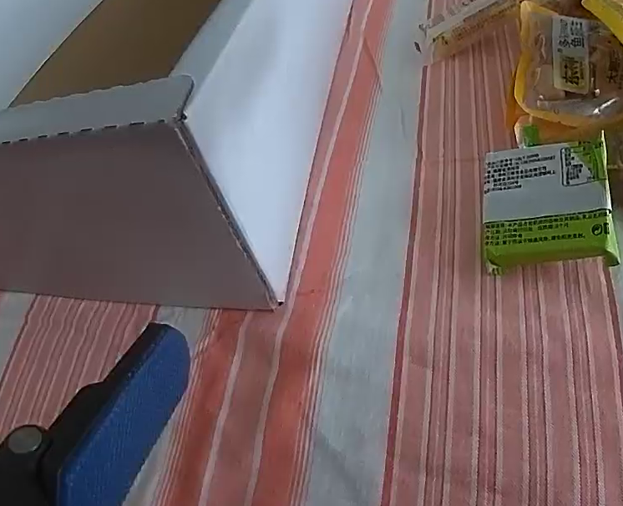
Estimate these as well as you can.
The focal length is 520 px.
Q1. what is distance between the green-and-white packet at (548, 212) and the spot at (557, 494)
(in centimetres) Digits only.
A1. 10.8

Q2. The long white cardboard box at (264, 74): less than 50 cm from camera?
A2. yes

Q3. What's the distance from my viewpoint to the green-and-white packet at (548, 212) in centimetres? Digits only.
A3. 18.7

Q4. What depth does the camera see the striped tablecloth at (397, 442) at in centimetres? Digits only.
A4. 17.0

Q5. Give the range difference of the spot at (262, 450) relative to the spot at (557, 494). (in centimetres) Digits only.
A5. 3.8

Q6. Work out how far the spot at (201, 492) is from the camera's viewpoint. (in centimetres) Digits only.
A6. 17.5

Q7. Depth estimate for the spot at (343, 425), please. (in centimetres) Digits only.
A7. 17.8

